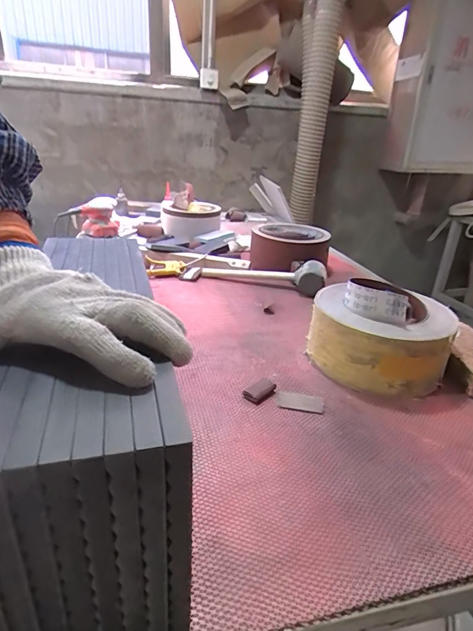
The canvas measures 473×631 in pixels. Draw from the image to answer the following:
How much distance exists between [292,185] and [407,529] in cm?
215.8

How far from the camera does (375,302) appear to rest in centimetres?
69.7

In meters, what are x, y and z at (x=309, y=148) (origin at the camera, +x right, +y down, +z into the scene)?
(0.388, -0.892, 2.136)

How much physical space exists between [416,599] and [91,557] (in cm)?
32.6

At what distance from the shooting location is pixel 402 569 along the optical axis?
15.84 inches

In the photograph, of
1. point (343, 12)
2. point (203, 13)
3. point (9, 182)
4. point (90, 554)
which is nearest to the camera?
point (90, 554)

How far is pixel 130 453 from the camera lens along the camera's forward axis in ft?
0.67

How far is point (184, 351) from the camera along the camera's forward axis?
287 mm

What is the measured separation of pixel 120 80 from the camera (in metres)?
1.96

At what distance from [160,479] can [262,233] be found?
3.498 feet

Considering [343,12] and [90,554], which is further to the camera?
[343,12]

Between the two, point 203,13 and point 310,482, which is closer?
point 310,482

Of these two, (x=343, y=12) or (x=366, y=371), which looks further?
(x=343, y=12)

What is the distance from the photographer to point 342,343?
67.6 centimetres

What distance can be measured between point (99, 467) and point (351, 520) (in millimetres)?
358

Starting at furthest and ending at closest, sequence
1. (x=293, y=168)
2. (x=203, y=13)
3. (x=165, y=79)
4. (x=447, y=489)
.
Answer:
1. (x=293, y=168)
2. (x=165, y=79)
3. (x=203, y=13)
4. (x=447, y=489)

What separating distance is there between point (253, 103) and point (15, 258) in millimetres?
2109

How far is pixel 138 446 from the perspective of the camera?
0.21 metres

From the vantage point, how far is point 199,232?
1567mm

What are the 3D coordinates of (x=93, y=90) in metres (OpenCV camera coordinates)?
(-0.693, -1.089, 1.933)

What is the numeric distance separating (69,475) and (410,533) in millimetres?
402

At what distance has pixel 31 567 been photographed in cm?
21.6

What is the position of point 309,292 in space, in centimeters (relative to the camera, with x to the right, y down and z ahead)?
(19.5, -6.3, 107.3)
